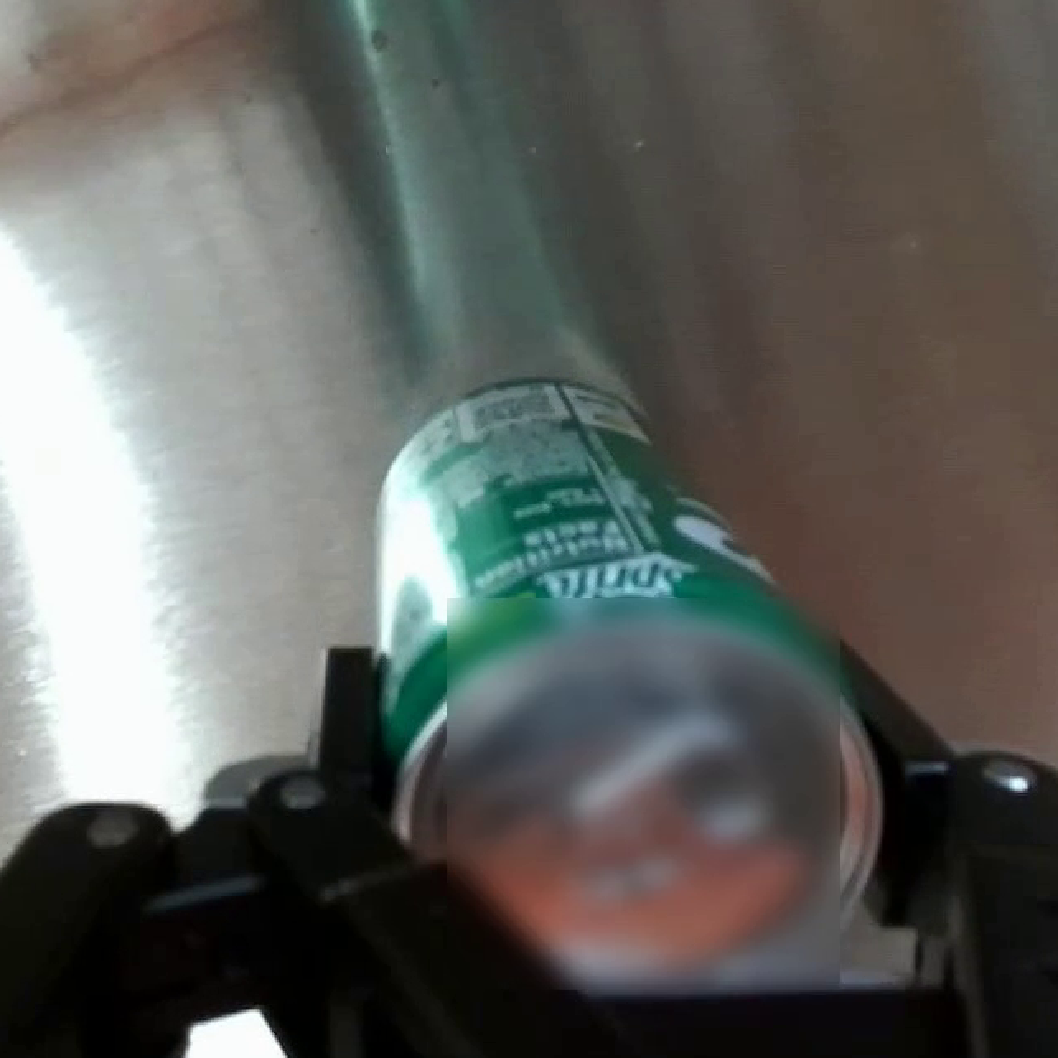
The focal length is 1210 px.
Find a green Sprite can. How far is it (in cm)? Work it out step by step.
Location: (625, 739)
Edge pixels: (383, 690), (839, 676)
Size in the image = √((839 − 383)² + (690 − 676)²) = 456 px
Actual size ≈ 5.2 cm
Distance = focal length × actual size / size in the image = 1210 × 5.2 / 456 = 13.8 cm
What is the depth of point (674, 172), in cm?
20.3
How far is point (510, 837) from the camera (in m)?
0.14
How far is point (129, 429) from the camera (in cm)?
22.8
